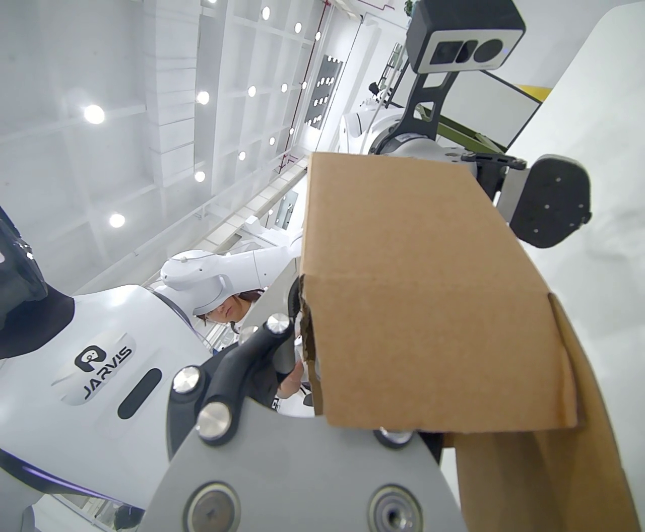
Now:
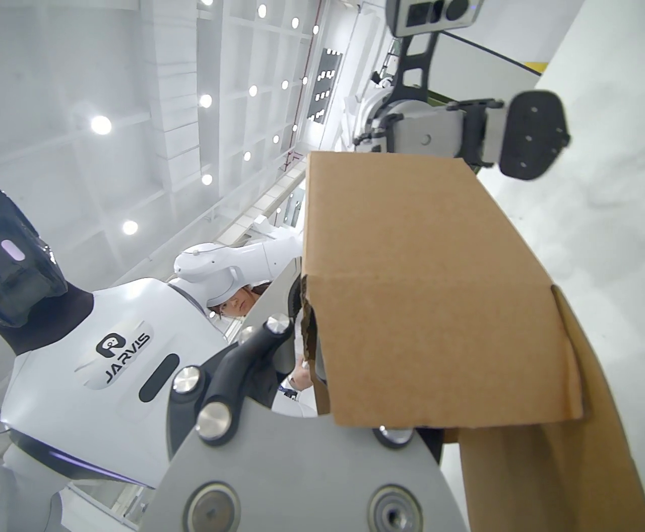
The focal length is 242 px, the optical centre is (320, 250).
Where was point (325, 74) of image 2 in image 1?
[325, 81]
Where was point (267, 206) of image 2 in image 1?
[259, 207]
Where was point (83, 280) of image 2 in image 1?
[64, 273]
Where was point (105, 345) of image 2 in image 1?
[84, 358]
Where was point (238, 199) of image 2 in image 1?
[230, 198]
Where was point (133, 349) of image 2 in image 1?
[113, 364]
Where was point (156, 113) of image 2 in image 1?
[152, 106]
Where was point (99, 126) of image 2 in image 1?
[92, 115]
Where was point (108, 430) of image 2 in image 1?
[85, 448]
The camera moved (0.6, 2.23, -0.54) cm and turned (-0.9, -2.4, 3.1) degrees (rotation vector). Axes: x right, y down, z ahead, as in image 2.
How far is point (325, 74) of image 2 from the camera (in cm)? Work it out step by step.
Same point in image 1: (325, 81)
Lens distortion: small
Without the rotation = (325, 81) rotated by (0.9, 2.4, -3.1) degrees = (326, 75)
Parallax in x = 326 - 325 = 1 px, too small to triangulate
Estimated depth ≈ 560.6 cm
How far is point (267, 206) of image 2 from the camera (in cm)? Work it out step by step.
Same point in image 1: (259, 207)
Lens distortion: small
Without the rotation = (259, 207) rotated by (0.9, 2.4, -3.1) degrees = (267, 207)
Parallax in y = 207 - 206 = 1 px, too small to triangulate
Estimated depth ≈ 622.6 cm
